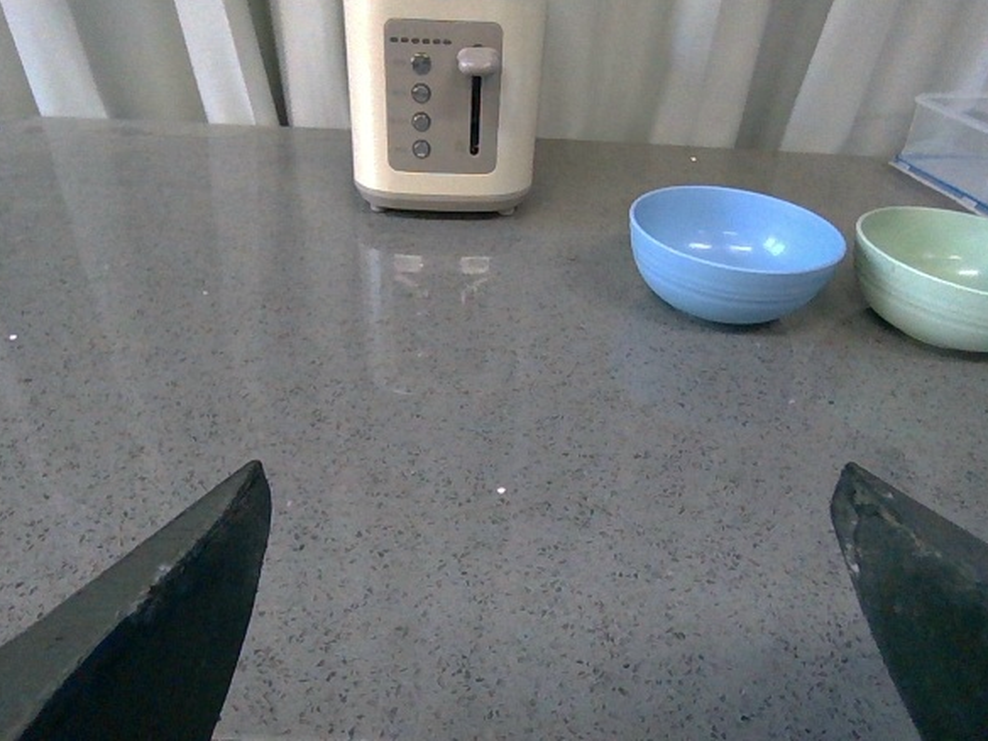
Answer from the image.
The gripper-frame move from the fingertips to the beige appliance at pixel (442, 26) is 36 millimeters left, 27 millimeters up and 446 millimeters forward.
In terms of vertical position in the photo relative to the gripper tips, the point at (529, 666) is further down.
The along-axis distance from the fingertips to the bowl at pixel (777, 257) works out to 354 millimeters.
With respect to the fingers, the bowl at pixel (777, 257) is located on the right.
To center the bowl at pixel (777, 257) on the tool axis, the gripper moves 196 millimeters right and 111 millimeters down.
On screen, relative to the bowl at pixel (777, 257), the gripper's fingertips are lower.
